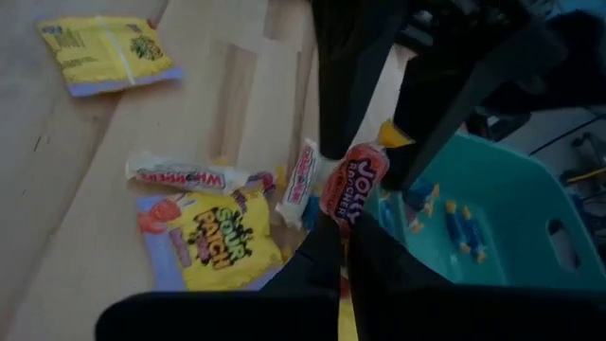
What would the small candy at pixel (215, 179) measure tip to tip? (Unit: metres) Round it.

About 0.08 metres

